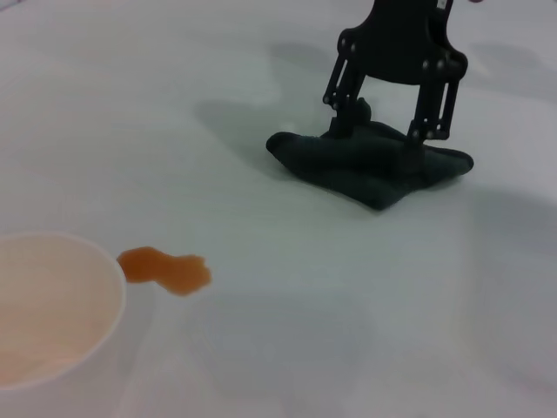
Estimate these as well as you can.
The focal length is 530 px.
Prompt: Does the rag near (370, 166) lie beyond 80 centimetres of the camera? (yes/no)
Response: No.

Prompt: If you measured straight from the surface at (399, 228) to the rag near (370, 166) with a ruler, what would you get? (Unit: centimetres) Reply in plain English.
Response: A straight line from the surface at (399, 228) to the rag near (370, 166) would be 5.3 centimetres long.

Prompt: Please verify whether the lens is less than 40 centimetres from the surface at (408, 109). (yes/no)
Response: No.

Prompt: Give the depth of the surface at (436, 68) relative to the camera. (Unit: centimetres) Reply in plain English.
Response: The surface at (436, 68) sits 33.2 centimetres from the camera.

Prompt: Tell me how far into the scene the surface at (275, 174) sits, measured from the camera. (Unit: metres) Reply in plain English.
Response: From the viewpoint of this photo, the surface at (275, 174) is 0.400 metres away.

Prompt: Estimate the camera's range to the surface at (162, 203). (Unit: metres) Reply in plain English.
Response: Measured from the camera, the surface at (162, 203) is 0.363 metres away.

